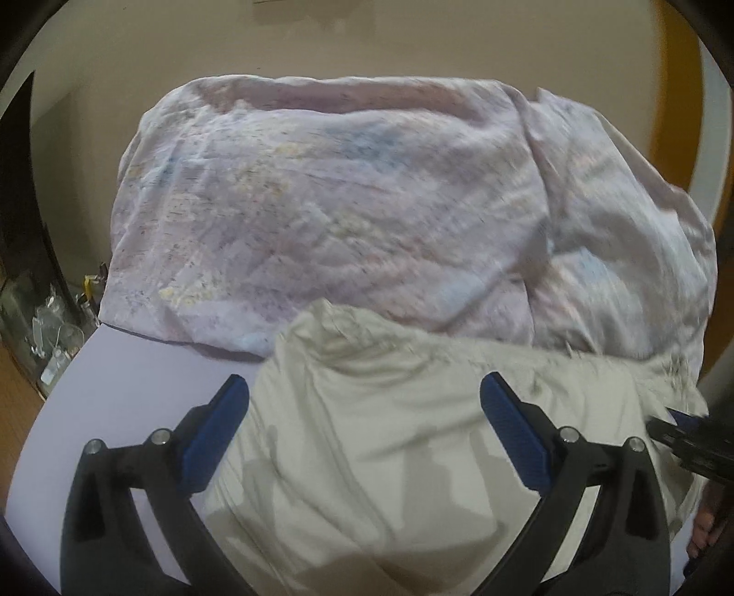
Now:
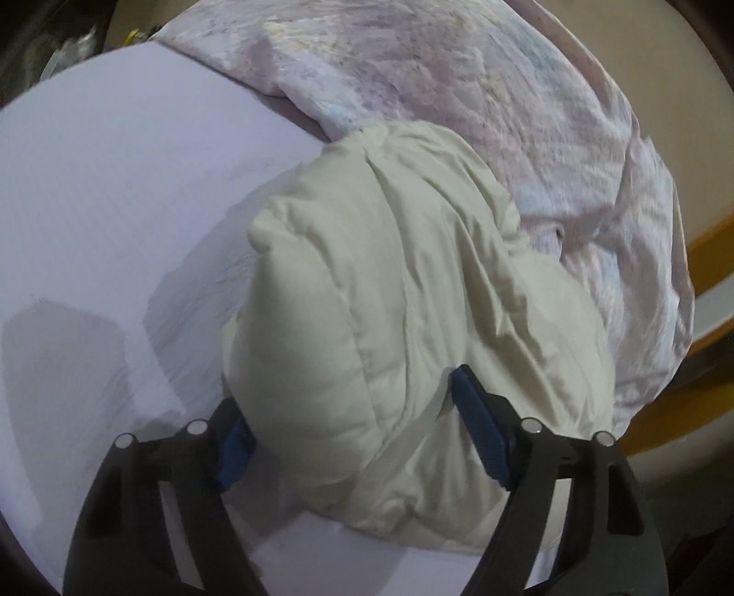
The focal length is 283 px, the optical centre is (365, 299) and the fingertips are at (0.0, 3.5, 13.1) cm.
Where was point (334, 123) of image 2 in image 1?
[256, 350]
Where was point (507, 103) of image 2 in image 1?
[370, 229]
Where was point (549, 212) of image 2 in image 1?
[482, 287]
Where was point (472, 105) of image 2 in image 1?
[342, 261]
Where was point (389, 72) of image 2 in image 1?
[262, 280]
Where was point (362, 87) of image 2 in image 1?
[256, 305]
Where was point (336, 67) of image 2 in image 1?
[228, 299]
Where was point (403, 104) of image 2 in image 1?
[293, 300]
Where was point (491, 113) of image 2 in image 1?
[362, 254]
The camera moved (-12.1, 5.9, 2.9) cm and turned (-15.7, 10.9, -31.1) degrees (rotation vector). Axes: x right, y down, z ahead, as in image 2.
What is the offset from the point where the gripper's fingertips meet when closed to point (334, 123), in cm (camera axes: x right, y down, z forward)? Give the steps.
Same point in image 1: (256, 350)
Lens distortion: large, but it mostly cancels out here
Without the rotation = (256, 350) rotated by (15.7, -10.9, 31.1) degrees = (197, 190)
Shift in x = 197 - 334 = -137 px
Pixels from centre = 197 - 365 = -168 px
Depth = (focal length * move right - pixels from centre * move ahead) / shift = (283 * (-12.1) - (-168) * 2.9) / (-137) = (-3424.3 - (-487.2)) / (-137) = -2937.1 / (-137) = 21.4 cm
Right of the camera: about -2.8 cm
Down from the camera: about -15.6 cm
Offset = (right, down, depth) - fingertips = (-2.8, -15.6, 21.4) - (0.0, 3.5, 13.1) = (-2.8, -19.1, 8.3) cm
Would closing now pinch that exact spot? no
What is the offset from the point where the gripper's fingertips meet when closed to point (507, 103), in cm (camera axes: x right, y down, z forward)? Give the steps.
Same point in image 1: (370, 229)
Lens distortion: too large to triangulate
Depth: about 19.0 cm
Right of the camera: about 13.2 cm
Down from the camera: about -18.2 cm
Offset = (right, down, depth) - fingertips = (13.2, -18.2, 19.0) - (0.0, 3.5, 13.1) = (13.2, -21.7, 5.9) cm
Would closing now pinch that exact spot? no
